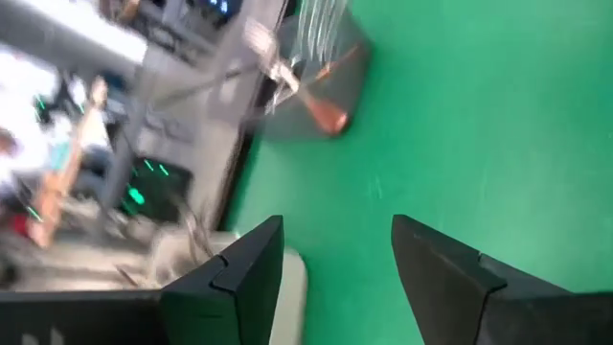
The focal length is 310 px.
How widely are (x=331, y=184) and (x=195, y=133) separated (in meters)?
2.815

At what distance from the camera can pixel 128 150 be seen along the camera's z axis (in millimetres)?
2492

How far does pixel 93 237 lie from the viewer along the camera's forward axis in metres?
2.495

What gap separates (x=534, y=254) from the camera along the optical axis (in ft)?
0.615

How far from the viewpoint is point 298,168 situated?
378mm

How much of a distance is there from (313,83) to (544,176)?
7.21 inches

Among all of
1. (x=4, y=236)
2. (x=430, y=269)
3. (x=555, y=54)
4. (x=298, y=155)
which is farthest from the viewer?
(x=4, y=236)

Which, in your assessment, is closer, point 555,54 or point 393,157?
point 555,54

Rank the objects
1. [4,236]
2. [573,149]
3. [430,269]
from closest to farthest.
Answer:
[430,269] < [573,149] < [4,236]

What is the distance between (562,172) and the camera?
0.189 metres

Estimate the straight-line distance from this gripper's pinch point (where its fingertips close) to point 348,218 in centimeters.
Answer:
19.4

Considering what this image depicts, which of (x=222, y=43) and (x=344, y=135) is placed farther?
(x=222, y=43)

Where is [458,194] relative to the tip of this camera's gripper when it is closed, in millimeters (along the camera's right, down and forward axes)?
(101, -5, 121)

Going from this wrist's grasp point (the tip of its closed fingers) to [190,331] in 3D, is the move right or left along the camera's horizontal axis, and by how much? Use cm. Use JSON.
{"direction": "left", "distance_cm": 2.6}

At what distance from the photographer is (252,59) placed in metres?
0.439

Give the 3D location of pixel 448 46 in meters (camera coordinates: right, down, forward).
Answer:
(0.123, -0.114, 0.273)

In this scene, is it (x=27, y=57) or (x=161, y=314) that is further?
(x=27, y=57)

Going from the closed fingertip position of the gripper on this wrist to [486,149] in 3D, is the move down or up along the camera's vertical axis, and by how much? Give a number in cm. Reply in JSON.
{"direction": "up", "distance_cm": 3.8}

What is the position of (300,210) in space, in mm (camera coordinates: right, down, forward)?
(-11, 40, 353)

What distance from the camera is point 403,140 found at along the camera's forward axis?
0.918 feet

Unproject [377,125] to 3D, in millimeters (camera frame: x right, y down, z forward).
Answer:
(67, -50, 306)

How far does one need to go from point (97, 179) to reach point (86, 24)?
1.787 m

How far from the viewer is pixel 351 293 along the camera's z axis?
0.273m

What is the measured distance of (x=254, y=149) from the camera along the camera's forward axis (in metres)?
0.463

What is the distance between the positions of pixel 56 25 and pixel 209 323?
414.5 centimetres

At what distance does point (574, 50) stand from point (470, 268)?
0.220 metres

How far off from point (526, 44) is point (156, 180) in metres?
2.654
